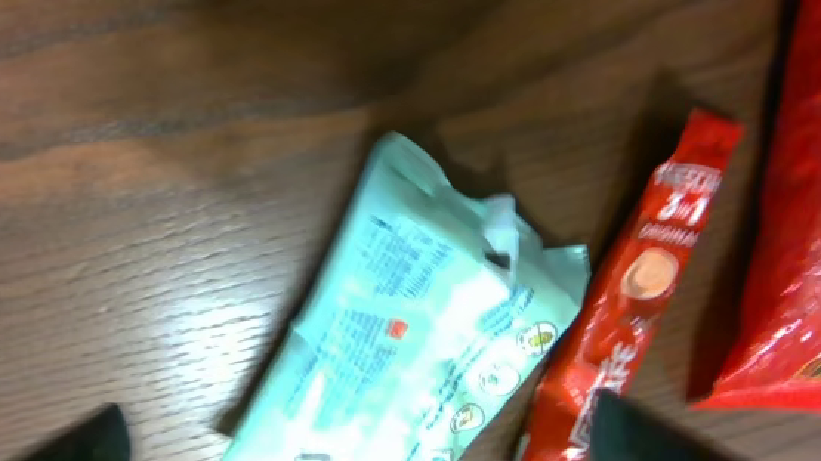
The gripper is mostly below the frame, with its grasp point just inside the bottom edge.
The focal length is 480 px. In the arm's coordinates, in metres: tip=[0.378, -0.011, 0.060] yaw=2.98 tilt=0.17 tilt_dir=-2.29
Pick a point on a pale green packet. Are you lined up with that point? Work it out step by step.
Pale green packet: at (428, 325)
Where the gripper would land: (334, 336)
Gap right in the picture ≈ 0.028 m
Gap up in the picture ≈ 0.002 m
Picture right, in the arm's axes = (cos(yaw), sin(yaw)) = (cos(2.98), sin(2.98)) = (-0.987, 0.161)
Picture up, in the arm's axes = (-sin(yaw), cos(yaw)) = (-0.161, -0.987)
Move = gap right × picture right + gap up × picture up = 0.028 × (-0.987, 0.161) + 0.002 × (-0.161, -0.987) = (-0.028, 0.003) m
Goal = tip + move = (0.378, -0.011) + (-0.028, 0.003) = (0.350, -0.008) m
Distance to move = √((-0.028)² + 0.003²) = 0.028 m
Lined up (within 0.02 m)? 0.028 ≥ 0.02, so no
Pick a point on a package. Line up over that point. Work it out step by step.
Package: at (598, 355)
Where the gripper would land: (334, 336)
Gap right in the picture ≈ 0.092 m
Gap up in the picture ≈ -0.016 m
Picture right, in the arm's axes = (cos(yaw), sin(yaw)) = (cos(2.98), sin(2.98)) = (-0.987, 0.161)
Picture up, in the arm's axes = (-sin(yaw), cos(yaw)) = (-0.161, -0.987)
Move = gap right × picture right + gap up × picture up = 0.092 × (-0.987, 0.161) + (-0.016) × (-0.161, -0.987) = (-0.088, 0.031) m
Goal = tip + move = (0.378, -0.011) + (-0.088, 0.031) = (0.290, 0.020) m
Distance to move = √((-0.088)² + 0.031²) = 0.093 m
Already lined up (within 0.02 m)? 0.093 ≥ 0.02, so no
